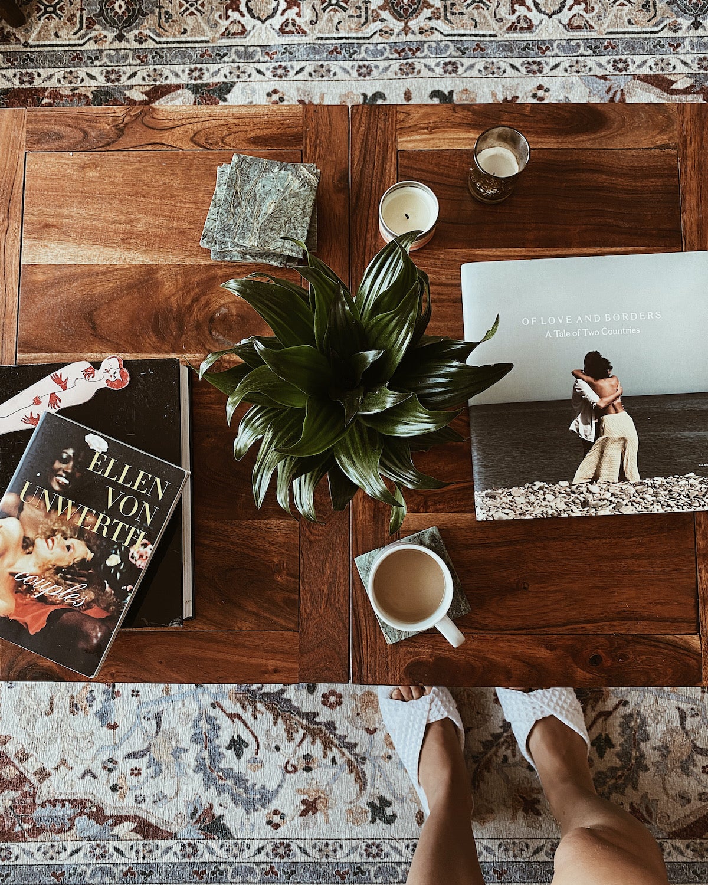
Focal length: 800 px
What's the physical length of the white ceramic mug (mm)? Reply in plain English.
Measured along its longest side, the white ceramic mug is about 119 mm.
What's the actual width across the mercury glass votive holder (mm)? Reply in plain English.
For the mercury glass votive holder, the width is 52 mm.
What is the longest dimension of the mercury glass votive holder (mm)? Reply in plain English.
At its longest, the mercury glass votive holder measures roughly 83 mm.
